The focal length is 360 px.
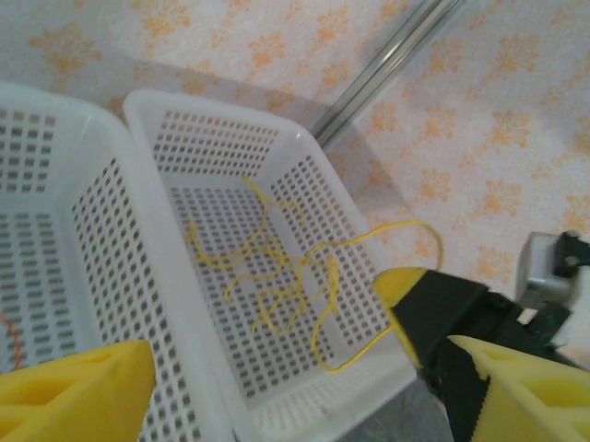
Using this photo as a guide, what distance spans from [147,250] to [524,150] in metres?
0.473

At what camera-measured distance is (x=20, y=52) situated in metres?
0.320

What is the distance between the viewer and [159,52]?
0.387 metres

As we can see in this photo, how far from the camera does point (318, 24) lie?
1.508 feet

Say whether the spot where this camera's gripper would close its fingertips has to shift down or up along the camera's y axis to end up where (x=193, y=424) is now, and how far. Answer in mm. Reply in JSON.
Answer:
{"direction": "down", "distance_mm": 92}

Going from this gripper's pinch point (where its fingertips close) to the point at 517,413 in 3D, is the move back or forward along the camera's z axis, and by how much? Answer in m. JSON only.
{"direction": "back", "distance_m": 0.033}

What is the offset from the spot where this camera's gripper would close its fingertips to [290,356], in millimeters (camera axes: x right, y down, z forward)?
(-1, 115, 308)

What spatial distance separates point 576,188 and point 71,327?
561 millimetres

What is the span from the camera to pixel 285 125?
0.490 metres

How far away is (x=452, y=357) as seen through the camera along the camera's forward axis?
0.279 ft

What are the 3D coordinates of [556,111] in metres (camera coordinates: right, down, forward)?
(0.328, -0.136, 0.444)

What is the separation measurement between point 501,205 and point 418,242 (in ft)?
0.435

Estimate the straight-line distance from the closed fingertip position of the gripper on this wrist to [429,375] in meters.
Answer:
0.146

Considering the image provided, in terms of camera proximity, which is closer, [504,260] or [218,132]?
[218,132]

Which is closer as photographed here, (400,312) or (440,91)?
(400,312)

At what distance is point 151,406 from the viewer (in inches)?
9.77

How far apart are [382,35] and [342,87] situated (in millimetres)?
98

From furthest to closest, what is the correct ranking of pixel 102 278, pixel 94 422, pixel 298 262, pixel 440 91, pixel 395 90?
1. pixel 395 90
2. pixel 440 91
3. pixel 298 262
4. pixel 102 278
5. pixel 94 422

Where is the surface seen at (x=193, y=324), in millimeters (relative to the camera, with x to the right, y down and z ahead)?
(-66, 70, 246)

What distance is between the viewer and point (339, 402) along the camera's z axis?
0.947 feet

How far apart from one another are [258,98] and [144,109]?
0.695ft

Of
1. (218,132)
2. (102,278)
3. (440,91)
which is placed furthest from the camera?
(440,91)

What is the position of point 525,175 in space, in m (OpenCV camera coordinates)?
(0.308, -0.061, 0.472)

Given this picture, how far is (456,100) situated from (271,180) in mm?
291

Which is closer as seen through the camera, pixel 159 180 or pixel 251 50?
pixel 159 180

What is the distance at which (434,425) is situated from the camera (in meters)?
0.483

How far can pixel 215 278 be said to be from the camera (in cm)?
40.0
